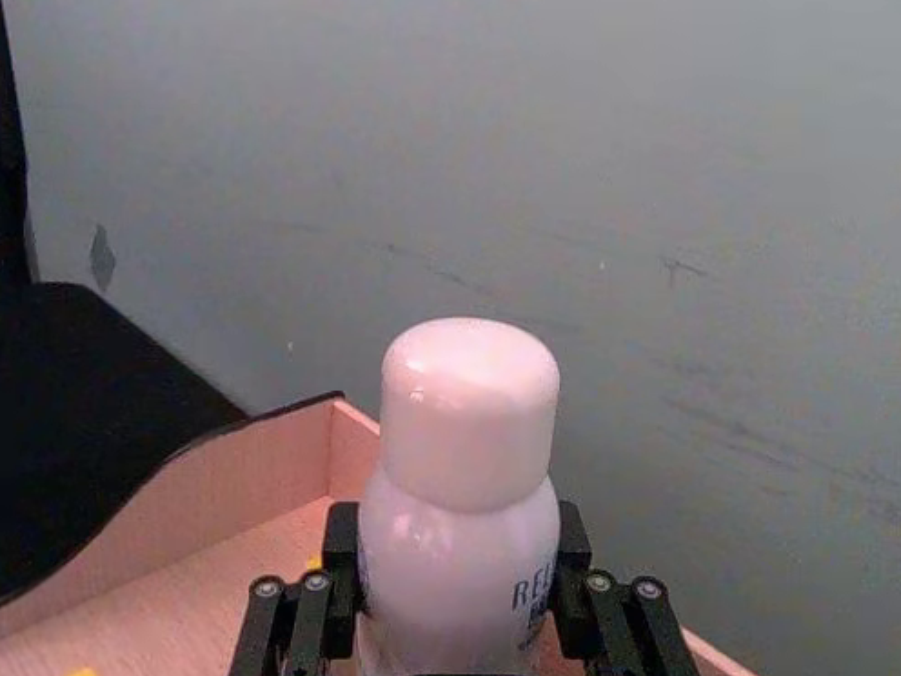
Question: How far should the jaws open to grab the round cap?
Answer: 31 millimeters

Question: What distance separates the round cap from the camera?
Answer: 122 millimeters

